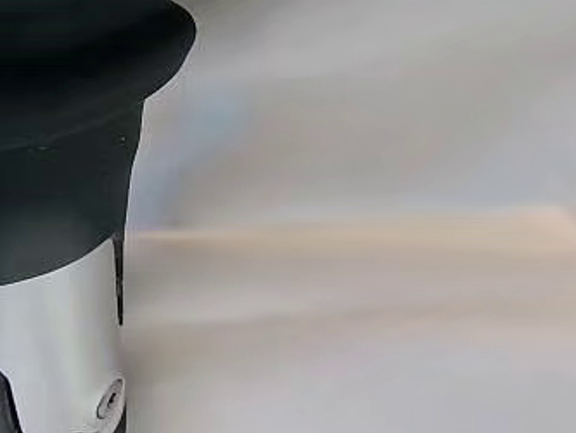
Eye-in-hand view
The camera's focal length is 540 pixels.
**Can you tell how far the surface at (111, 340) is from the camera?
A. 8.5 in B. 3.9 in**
B. 3.9 in

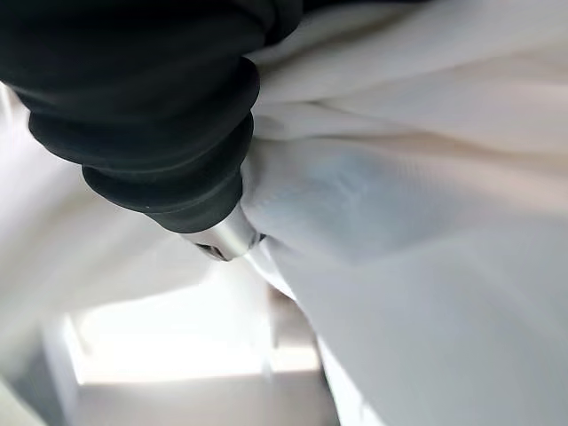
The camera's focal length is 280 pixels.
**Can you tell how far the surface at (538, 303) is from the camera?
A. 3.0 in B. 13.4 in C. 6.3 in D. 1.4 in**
A. 3.0 in

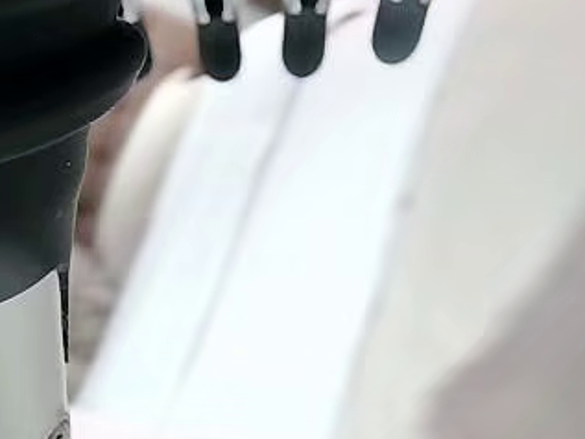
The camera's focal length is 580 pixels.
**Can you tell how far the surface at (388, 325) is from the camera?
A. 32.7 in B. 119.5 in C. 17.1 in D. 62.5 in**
C. 17.1 in

